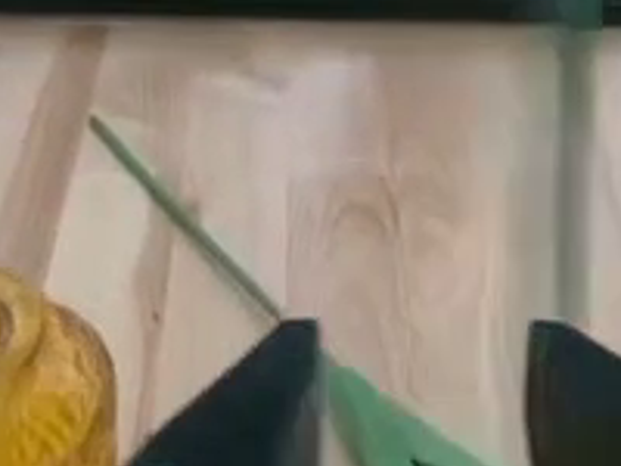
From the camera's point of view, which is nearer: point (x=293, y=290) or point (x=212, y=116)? point (x=293, y=290)
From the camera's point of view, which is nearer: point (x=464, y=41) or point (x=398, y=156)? point (x=398, y=156)
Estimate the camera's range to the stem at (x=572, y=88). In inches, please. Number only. 19.1
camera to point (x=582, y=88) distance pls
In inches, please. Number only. 18.8
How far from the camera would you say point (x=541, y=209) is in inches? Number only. 16.8
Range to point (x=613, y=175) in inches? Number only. 17.5
